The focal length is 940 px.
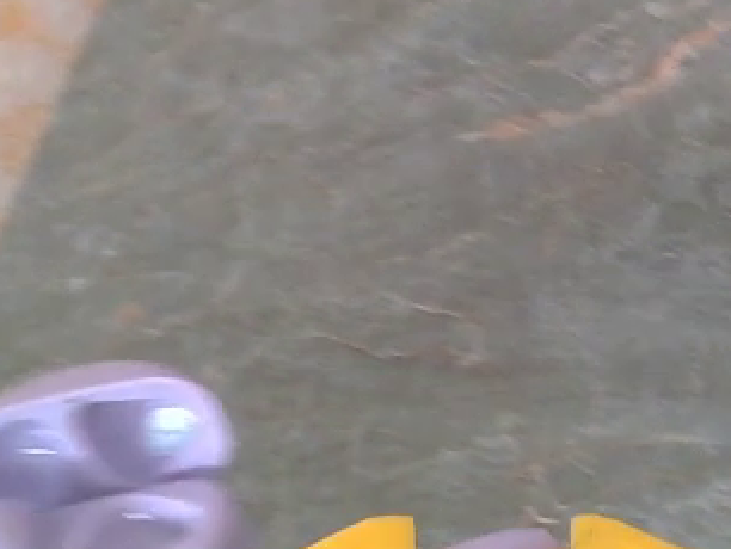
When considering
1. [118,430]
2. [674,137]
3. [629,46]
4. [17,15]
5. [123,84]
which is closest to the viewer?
[118,430]

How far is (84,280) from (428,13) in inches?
10.09

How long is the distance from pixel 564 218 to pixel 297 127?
0.584 ft

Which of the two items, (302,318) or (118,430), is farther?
(302,318)

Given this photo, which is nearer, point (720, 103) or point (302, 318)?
point (720, 103)

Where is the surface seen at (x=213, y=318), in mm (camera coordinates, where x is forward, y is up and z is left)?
(481, -21, 73)

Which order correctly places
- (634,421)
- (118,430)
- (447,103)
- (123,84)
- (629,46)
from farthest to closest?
1. (123,84)
2. (447,103)
3. (629,46)
4. (634,421)
5. (118,430)

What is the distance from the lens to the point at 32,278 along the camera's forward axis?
1.974ft

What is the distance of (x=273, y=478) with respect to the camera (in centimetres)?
41.9

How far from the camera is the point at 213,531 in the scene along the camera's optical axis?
140 mm

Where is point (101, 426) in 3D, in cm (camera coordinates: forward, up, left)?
(14.9, -2.3, 3.9)

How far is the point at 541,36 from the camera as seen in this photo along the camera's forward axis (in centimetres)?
40.4

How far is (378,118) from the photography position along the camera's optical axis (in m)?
0.454

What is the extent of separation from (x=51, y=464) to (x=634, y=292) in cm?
23.4

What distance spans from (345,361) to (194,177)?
0.171 m

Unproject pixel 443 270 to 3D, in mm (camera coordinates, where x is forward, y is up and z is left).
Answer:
(396, 2, -33)

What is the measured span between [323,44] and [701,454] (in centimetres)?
30.2

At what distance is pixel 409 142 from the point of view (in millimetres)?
435

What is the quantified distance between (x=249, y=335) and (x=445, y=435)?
13.0 cm

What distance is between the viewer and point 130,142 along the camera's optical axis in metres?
0.585

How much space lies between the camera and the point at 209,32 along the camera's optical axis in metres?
0.575

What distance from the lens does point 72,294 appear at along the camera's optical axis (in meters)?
0.567
